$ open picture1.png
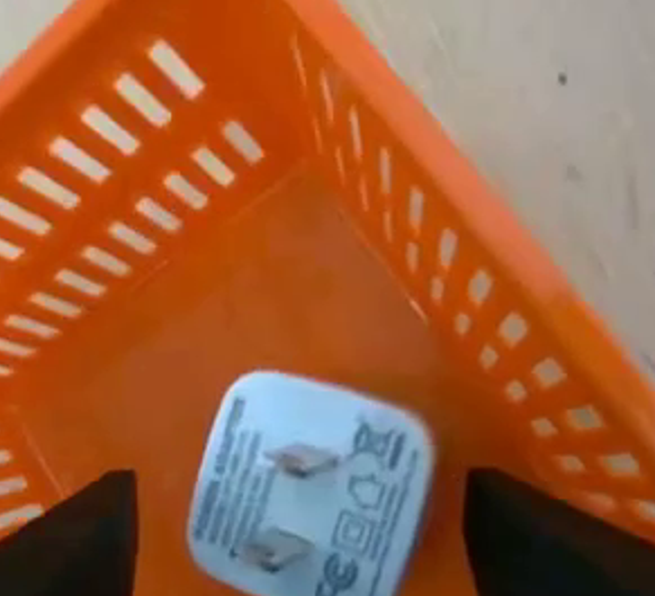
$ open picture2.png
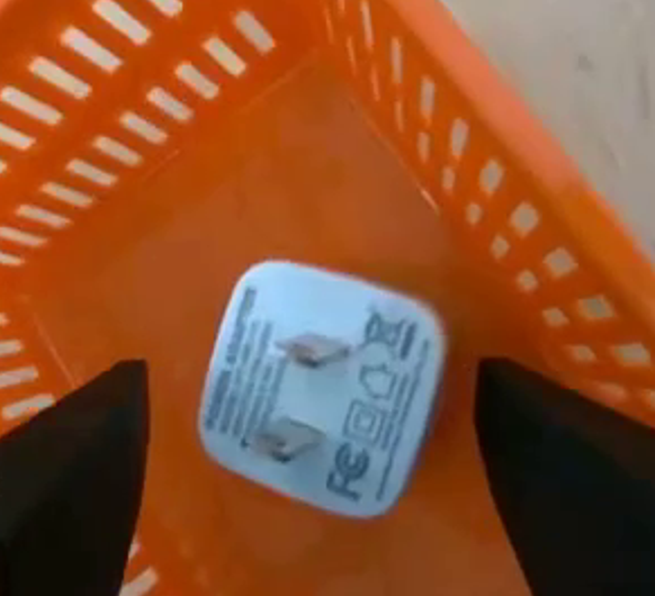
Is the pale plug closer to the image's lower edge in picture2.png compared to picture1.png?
no
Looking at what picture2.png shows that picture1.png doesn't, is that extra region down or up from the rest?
down
